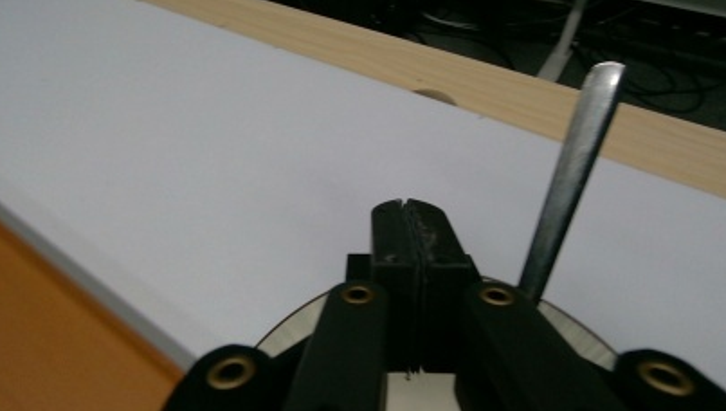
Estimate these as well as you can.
Could you estimate how much farther the point at (723, 38) is from the camera than the point at (159, 20)? In cm, please. Round it. Write numbers in words.
one hundred three centimetres
Can you tell me whether the point at (314, 74) or the point at (546, 42) is closer to the camera?
the point at (314, 74)
Work out how far the point at (136, 179) is from the camera's viewpoint. In cm, please. Round it. Write numbers in words.
twenty-seven centimetres
Could you estimate how far the point at (150, 379) is from the camera? In cm, please. Round it. Write numbers in words.
eighteen centimetres
Q: distance between the point at (159, 20) and the point at (723, 38)? In cm, please. Round it. Write numbers in words.
one hundred ninety centimetres
